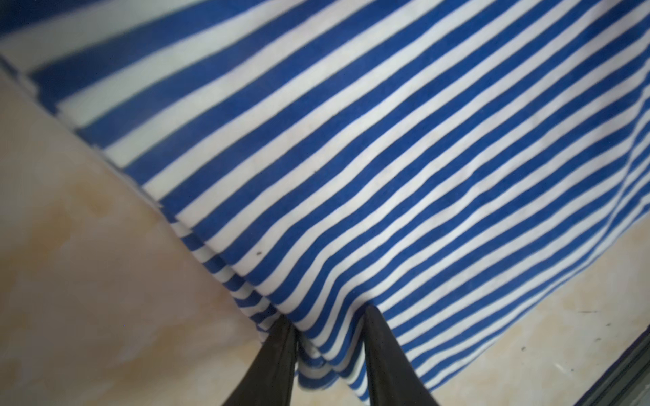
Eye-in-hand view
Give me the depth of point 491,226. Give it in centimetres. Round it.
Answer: 10
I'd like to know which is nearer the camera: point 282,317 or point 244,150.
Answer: point 244,150
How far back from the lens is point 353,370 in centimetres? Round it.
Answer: 9
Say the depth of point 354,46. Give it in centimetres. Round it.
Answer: 6
